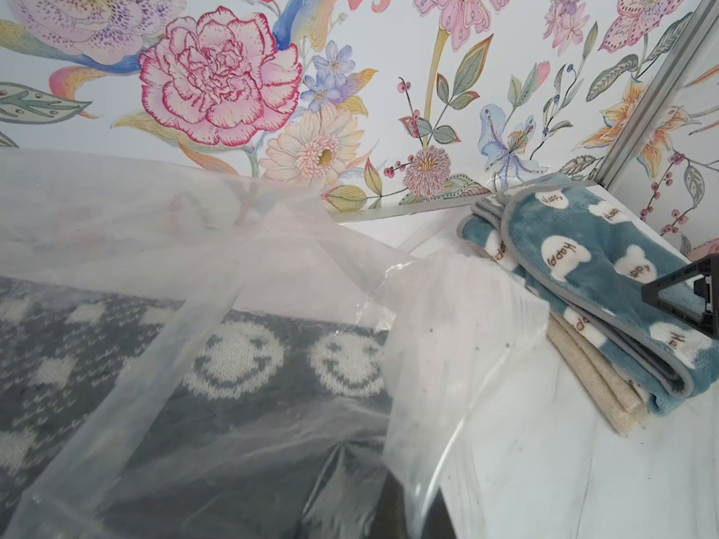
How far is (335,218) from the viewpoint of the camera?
0.568 meters

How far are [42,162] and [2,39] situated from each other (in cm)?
9.9

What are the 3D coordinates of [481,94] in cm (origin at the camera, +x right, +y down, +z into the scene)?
(18.6, -24.6, 53.6)

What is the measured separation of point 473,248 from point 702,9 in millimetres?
563

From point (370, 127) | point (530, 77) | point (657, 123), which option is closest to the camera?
point (370, 127)

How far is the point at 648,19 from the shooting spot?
53.7cm

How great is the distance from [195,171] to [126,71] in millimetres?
107

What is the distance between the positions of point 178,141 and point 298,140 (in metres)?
0.129

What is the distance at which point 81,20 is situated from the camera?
35.1 cm

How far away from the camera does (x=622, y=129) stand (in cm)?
69.1

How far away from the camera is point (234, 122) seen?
44.4 cm

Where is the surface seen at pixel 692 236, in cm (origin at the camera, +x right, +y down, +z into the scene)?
(64.5, -6.0, 62.3)

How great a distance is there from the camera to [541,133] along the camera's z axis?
0.631 meters

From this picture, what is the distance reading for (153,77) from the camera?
1.291ft

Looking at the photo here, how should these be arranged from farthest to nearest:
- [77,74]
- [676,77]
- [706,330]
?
1. [676,77]
2. [77,74]
3. [706,330]

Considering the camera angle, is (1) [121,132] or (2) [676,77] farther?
(2) [676,77]

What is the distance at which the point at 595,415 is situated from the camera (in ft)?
1.189

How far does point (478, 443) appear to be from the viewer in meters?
0.334

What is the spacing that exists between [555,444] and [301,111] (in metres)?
0.445

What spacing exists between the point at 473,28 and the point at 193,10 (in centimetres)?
32.1

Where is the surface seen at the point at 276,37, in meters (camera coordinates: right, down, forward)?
(-0.081, -0.224, 0.404)

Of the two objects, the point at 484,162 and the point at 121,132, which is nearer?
the point at 121,132

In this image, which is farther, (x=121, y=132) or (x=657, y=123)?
(x=657, y=123)
